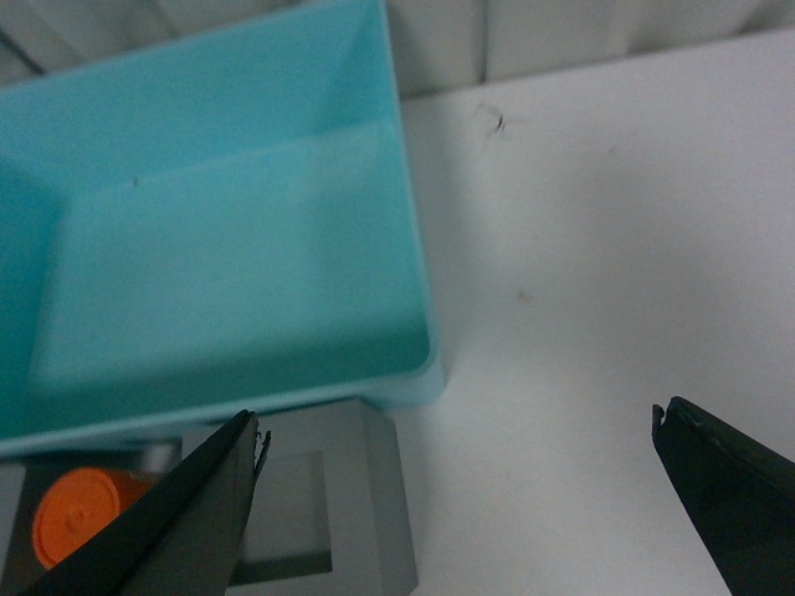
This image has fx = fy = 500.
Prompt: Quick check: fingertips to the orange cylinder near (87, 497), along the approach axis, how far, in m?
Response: The forward distance from the fingertips along the gripper's axis to the orange cylinder near (87, 497) is 0.083 m.

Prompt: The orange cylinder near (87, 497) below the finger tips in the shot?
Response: Yes.

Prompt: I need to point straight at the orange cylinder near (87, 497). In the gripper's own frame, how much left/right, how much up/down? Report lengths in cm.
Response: In the gripper's frame, pointing the fingers straight at the orange cylinder near (87, 497) calls for a shift of 16.0 cm to the left and 13.2 cm down.

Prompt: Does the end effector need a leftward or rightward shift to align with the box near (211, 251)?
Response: To line up with the box near (211, 251), the gripper must shift left.

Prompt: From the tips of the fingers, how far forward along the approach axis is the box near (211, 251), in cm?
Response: The axial distance from the jaws to the box near (211, 251) is 26.8 cm.

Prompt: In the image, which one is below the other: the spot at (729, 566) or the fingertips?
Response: The spot at (729, 566) appears below the fingertips in the image.

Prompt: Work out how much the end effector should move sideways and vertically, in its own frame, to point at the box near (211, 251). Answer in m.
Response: The alignment correction needed for the box near (211, 251) in the tool frame is 0.151 m to the left and 0.083 m down.

